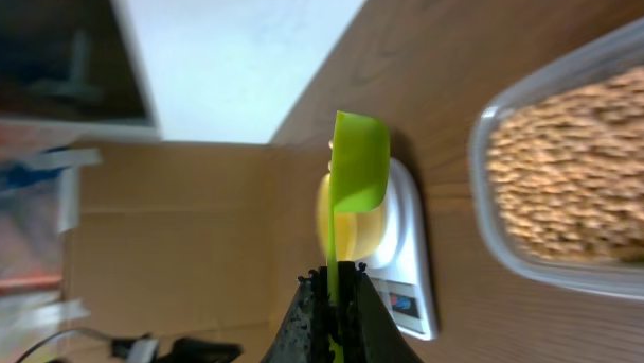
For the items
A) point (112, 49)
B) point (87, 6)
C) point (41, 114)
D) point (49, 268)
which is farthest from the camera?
point (49, 268)

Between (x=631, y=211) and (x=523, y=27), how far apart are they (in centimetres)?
18.2

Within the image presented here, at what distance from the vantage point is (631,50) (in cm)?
15.8

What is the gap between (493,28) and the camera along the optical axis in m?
0.311

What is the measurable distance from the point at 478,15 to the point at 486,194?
199mm

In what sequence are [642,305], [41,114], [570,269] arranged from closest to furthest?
[570,269], [642,305], [41,114]

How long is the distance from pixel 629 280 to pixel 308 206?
0.675 m

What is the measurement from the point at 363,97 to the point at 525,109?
0.354m

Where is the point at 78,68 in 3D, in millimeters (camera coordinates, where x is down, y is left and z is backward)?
(-252, 543, -764)

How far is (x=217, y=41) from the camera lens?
0.656 metres

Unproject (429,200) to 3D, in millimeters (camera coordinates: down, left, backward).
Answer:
(21, -124, -396)

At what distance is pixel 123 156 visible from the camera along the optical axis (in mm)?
1100

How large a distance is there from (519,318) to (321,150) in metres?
0.503

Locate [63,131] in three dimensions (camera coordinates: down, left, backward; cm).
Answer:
(-15.7, 80.5, -106.5)

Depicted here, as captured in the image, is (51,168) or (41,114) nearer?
(41,114)

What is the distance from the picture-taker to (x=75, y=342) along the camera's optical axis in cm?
97.7

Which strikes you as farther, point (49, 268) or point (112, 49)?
point (49, 268)

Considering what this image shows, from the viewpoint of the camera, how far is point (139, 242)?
107.0 centimetres

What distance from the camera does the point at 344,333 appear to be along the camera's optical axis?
68mm

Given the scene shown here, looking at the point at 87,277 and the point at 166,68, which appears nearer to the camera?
the point at 166,68

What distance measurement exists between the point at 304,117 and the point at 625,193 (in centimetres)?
71.1

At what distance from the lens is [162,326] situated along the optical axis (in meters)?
1.053

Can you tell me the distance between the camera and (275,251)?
1.108 meters
